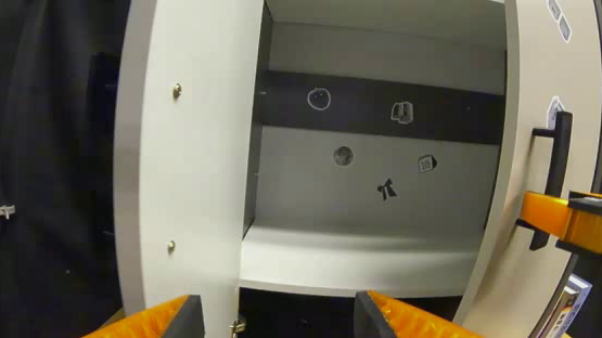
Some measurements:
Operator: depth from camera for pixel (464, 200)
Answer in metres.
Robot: 0.679 metres
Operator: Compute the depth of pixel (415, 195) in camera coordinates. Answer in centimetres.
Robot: 68.1 centimetres
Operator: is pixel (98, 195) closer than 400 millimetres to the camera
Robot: no
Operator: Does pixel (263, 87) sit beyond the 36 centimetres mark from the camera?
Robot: yes
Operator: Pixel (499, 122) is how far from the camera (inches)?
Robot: 25.6 inches
